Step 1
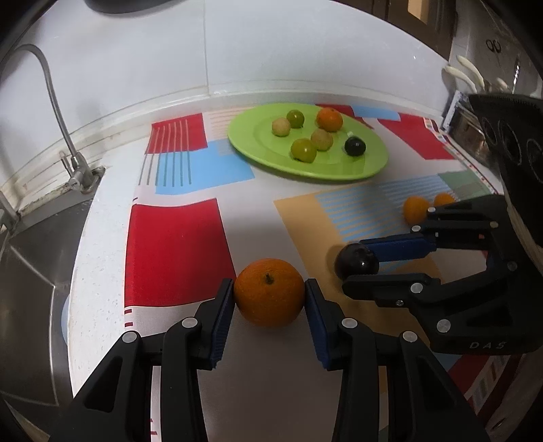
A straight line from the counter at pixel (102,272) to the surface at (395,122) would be 566mm long.
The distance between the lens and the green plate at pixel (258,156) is 203mm.
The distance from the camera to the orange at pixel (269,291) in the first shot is 97mm.
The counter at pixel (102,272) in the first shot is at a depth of 136mm.
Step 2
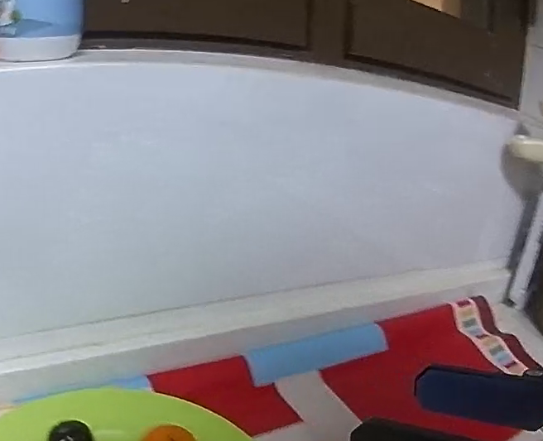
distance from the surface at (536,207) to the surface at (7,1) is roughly 672mm
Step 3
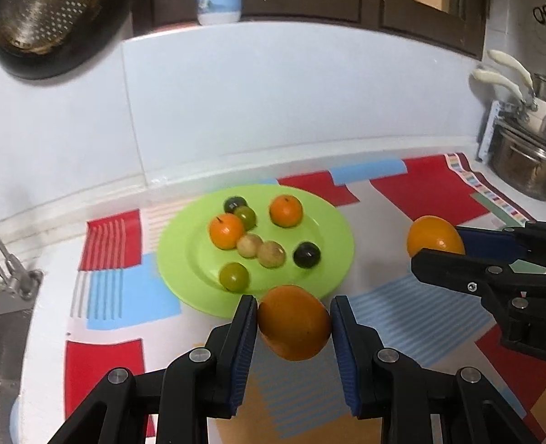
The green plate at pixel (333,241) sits 303mm from the camera.
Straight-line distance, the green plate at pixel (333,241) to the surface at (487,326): 196mm.
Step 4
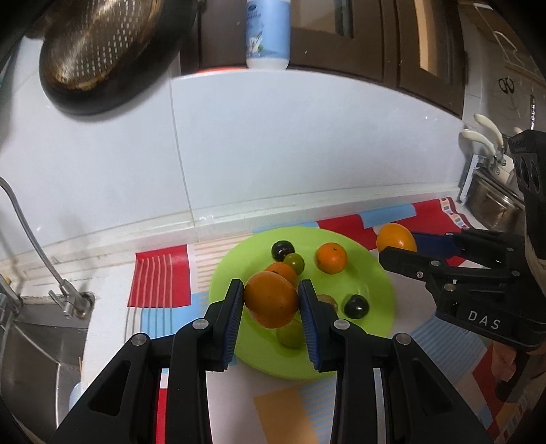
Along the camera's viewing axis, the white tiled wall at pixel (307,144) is 272mm out.
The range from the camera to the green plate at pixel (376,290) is 224mm.
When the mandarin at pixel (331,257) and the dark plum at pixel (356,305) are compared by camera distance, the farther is the mandarin.
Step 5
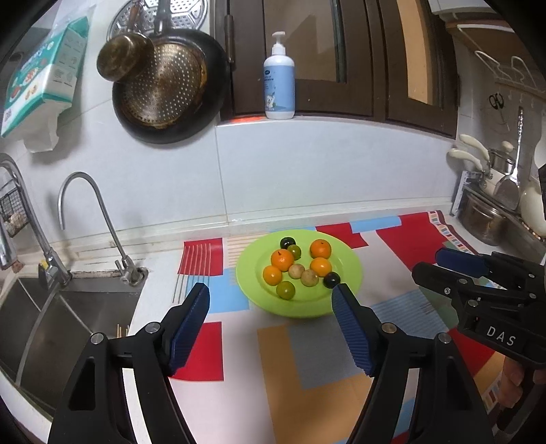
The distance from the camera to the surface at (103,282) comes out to 361mm.
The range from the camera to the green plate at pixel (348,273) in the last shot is 338mm.
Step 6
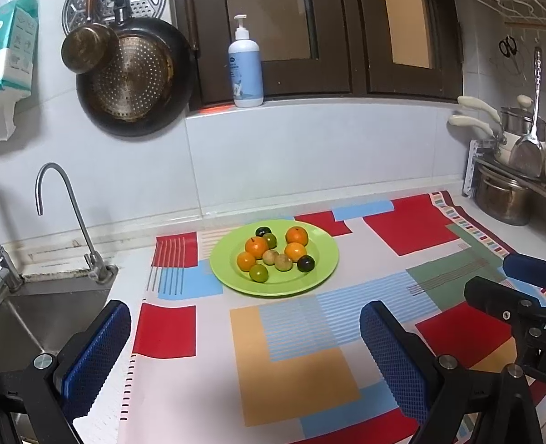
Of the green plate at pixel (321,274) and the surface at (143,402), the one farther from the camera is the green plate at pixel (321,274).
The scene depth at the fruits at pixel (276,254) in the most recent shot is 454mm.
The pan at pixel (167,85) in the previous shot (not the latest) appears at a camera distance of 243mm.
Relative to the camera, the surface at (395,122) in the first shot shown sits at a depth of 365mm.
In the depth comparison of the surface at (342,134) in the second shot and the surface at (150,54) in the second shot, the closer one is the surface at (150,54) in the second shot.
